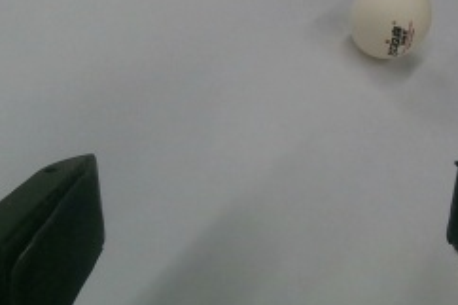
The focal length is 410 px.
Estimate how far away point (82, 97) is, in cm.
18.4
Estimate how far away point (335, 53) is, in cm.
22.1
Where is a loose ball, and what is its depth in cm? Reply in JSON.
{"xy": [390, 16], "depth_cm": 19.3}
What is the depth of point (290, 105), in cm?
19.5
